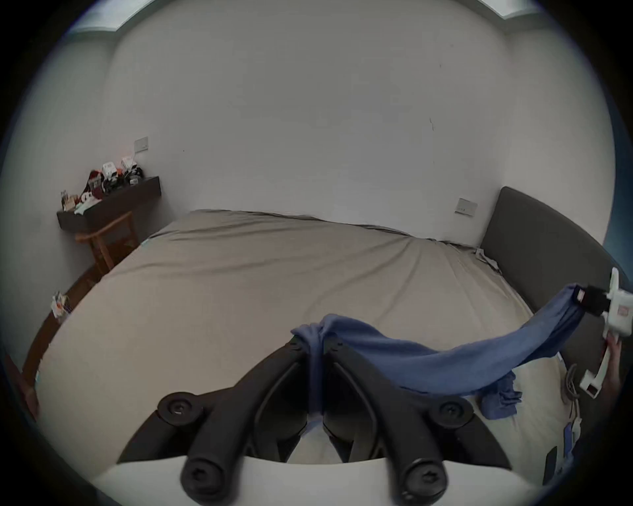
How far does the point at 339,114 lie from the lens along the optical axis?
0.737m

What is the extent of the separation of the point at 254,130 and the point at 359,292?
0.907 metres

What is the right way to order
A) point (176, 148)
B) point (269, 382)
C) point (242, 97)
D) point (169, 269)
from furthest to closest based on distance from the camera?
1. point (176, 148)
2. point (242, 97)
3. point (169, 269)
4. point (269, 382)

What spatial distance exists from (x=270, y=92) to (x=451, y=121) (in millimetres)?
958

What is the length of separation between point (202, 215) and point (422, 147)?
1263 mm

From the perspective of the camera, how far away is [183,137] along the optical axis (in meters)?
0.787

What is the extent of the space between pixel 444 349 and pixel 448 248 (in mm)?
775

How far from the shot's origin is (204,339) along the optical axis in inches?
14.09

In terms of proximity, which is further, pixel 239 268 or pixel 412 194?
pixel 412 194

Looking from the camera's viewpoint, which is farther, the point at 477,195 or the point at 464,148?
the point at 477,195

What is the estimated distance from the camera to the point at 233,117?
0.748 meters

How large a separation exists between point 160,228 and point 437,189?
191.7 cm

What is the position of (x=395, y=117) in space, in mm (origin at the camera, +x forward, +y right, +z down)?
(716, 391, -675)

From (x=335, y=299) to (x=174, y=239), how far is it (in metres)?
0.744

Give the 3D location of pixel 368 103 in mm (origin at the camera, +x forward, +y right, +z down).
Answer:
(694, 249, -727)

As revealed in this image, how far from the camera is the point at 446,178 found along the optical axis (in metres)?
0.846

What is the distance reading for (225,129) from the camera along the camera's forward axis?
0.781 meters

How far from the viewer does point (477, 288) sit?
63.4 cm

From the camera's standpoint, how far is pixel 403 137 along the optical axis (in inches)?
30.19

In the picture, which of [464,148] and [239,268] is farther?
[464,148]

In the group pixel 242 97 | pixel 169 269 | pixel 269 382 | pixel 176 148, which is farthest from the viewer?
pixel 176 148

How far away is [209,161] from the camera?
876 mm

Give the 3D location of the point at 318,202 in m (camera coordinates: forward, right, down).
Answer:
(0.992, 0.008, -0.278)
